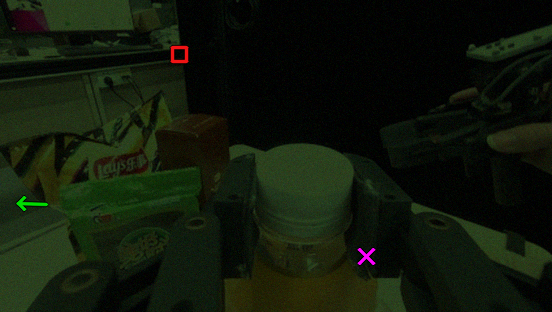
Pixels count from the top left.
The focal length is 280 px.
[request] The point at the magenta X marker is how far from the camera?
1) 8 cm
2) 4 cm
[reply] 1) 8 cm
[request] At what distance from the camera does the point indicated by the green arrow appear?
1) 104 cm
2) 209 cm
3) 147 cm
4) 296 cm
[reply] 3) 147 cm
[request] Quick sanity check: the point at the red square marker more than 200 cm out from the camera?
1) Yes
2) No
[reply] 2) No
